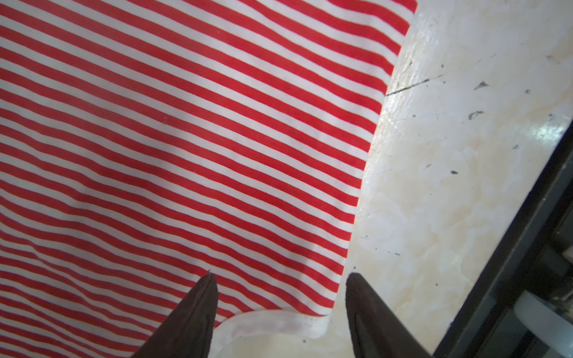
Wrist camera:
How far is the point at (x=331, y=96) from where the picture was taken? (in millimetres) 118 millimetres
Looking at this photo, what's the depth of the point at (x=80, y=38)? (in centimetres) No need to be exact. 11 centimetres
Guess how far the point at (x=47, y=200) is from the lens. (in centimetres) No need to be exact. 12 centimetres
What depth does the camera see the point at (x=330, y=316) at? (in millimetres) 150 millimetres
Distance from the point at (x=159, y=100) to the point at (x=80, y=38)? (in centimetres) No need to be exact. 5 centimetres
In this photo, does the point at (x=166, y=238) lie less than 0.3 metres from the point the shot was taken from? yes
